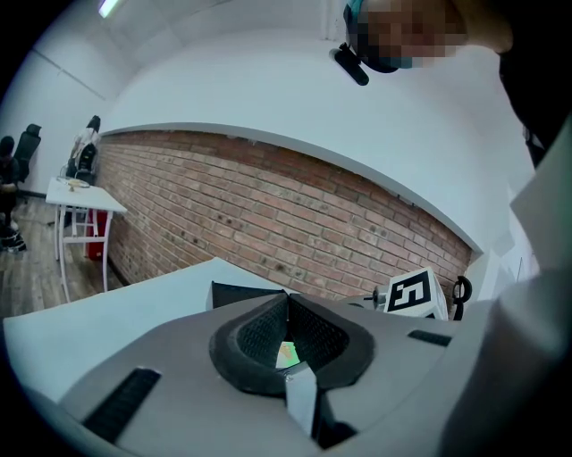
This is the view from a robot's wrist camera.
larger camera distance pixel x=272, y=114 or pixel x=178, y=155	pixel x=178, y=155
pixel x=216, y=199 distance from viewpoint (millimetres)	680
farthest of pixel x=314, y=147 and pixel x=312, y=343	pixel x=314, y=147
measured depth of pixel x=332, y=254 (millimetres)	641
